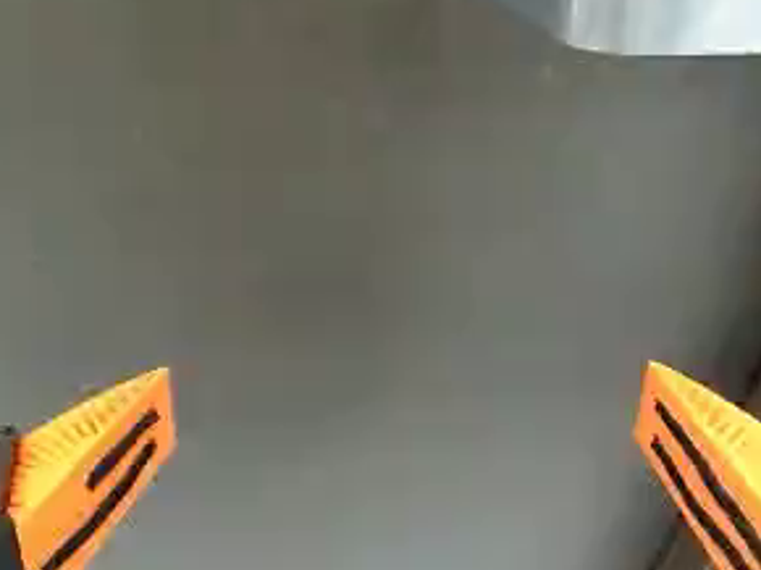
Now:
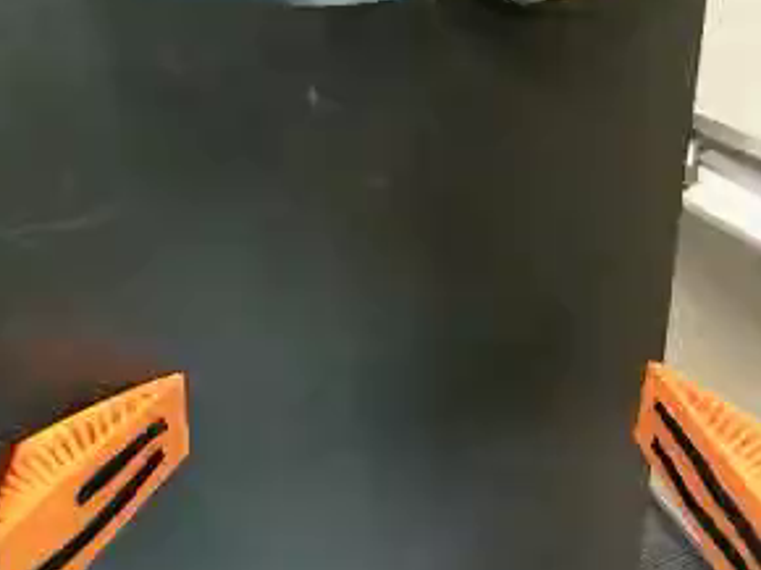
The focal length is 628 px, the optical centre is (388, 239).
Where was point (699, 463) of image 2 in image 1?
on the gripper
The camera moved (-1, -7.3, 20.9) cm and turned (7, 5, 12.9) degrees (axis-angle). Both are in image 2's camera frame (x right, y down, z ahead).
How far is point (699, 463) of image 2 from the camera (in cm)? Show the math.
Match in image 1: it moves with the camera, so can't triangulate
Depth ≈ 14.7 cm
